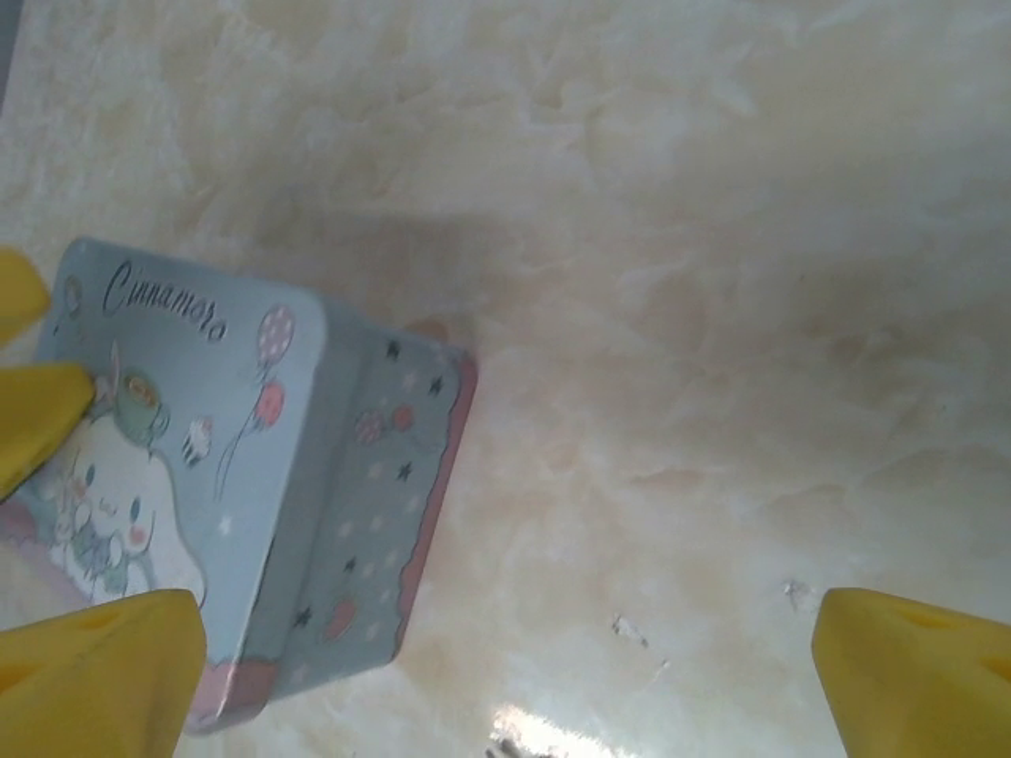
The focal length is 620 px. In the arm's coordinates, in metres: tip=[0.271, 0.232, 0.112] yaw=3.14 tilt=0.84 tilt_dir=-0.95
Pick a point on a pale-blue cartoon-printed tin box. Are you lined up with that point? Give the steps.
Pale-blue cartoon-printed tin box: pixel (258, 458)
Going straight down, the gripper lands at: (703, 567)
Error right in the image ≈ -0.098 m
Error up in the image ≈ 0.031 m
Image right, in the arm's axes = (cos(yaw), sin(yaw)) = (cos(3.14), sin(3.14)) = (-1.000, 0.002)
Image up, in the arm's axes = (-sin(yaw), cos(yaw)) = (-0.002, -1.000)
Move = error right × image right + error up × image up = -0.098 × (-1.000, 0.002) + 0.031 × (-0.002, -1.000) = (0.098, -0.031) m
Target = tip + move = (0.271, 0.232) + (0.098, -0.031) = (0.369, 0.201) m
Distance to move = √(0.098² + (-0.031)²) = 0.103 m
Lined up (within 0.02 m)? 0.103 ≥ 0.02, so no
